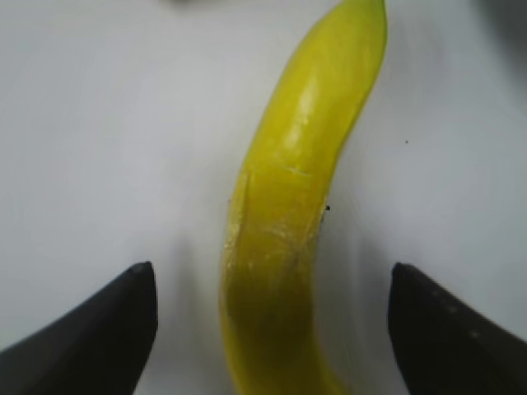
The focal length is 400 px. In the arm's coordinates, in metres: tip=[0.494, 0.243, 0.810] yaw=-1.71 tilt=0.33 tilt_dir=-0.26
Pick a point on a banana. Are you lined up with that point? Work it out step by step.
Banana: at (296, 215)
Where the gripper would land: (270, 278)
Gap right in the image ≈ 0.009 m
Gap up in the image ≈ 0.021 m
Image right, in the arm's axes = (cos(yaw), sin(yaw)) = (cos(-1.71), sin(-1.71)) = (-0.139, -0.990)
Image up, in the arm's axes = (-sin(yaw), cos(yaw)) = (0.990, -0.139)
Move = gap right * image right + gap up * image up = 0.009 * (-0.139, -0.990) + 0.021 * (0.990, -0.139) = (0.020, -0.012) m
New position = tip + move = (0.494, 0.243) + (0.020, -0.012) = (0.514, 0.231) m
Distance to move = sqrt(0.020^2 + (-0.012)^2) = 0.023 m
Lined up (within 0.02 m)? 0.023 >= 0.02, so no
